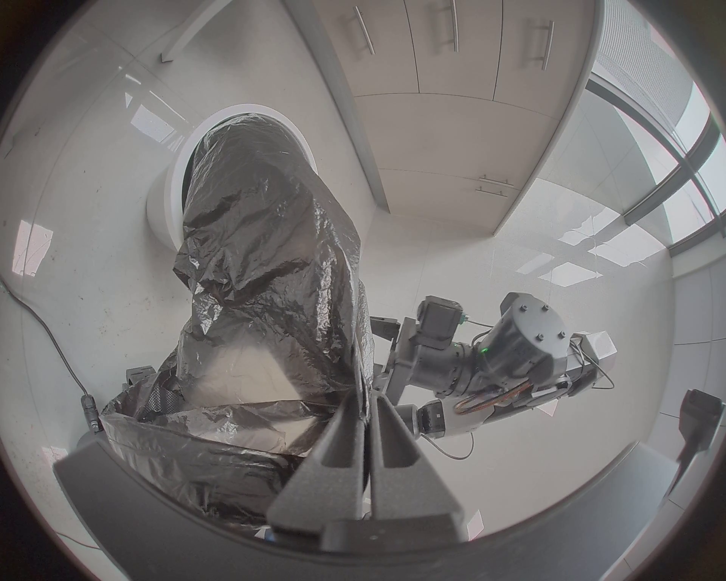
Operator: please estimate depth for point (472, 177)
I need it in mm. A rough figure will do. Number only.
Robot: 697
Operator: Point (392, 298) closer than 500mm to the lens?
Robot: No.
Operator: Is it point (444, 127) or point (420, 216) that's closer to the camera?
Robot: point (444, 127)
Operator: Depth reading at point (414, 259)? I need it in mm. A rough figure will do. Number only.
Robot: 1135
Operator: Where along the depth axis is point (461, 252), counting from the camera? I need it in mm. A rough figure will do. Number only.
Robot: 1067
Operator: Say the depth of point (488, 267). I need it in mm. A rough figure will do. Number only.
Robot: 1006
